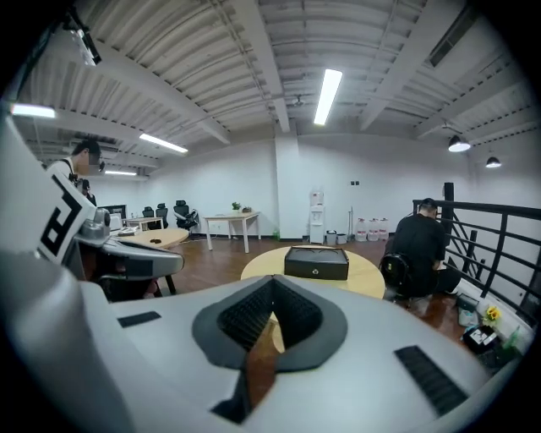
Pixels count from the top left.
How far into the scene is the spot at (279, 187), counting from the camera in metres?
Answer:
about 2.95 m
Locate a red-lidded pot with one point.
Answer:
red-lidded pot not found
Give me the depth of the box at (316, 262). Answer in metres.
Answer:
about 0.44 m
